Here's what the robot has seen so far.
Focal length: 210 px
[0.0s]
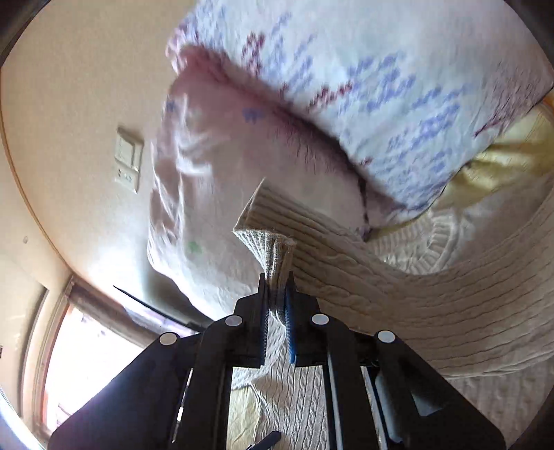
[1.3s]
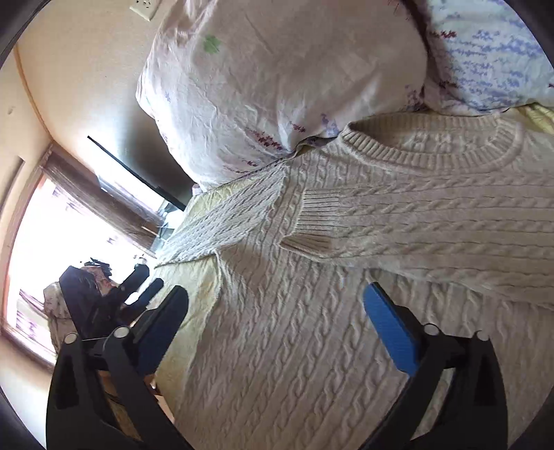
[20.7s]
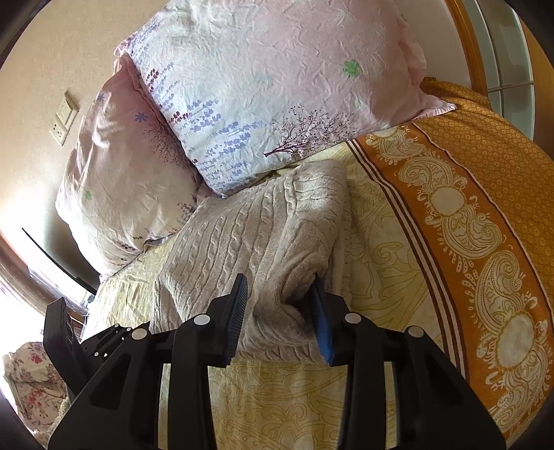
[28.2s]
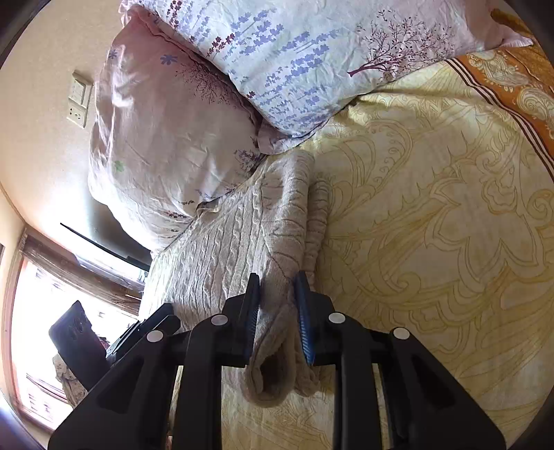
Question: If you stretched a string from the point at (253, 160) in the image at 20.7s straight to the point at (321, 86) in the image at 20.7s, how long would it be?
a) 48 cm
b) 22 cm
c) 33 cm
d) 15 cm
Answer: d) 15 cm

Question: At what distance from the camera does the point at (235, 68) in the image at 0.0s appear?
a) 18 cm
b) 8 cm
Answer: a) 18 cm

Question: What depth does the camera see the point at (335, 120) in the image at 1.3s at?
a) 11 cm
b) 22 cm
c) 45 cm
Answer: b) 22 cm

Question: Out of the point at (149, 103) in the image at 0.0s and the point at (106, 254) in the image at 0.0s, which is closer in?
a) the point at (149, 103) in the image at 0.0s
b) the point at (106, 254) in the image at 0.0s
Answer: a) the point at (149, 103) in the image at 0.0s

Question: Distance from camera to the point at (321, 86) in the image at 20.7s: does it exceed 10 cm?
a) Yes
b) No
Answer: a) Yes

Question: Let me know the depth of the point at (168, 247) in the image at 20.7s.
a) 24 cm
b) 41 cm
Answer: b) 41 cm

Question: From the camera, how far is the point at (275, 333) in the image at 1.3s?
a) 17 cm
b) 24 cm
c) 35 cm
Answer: a) 17 cm

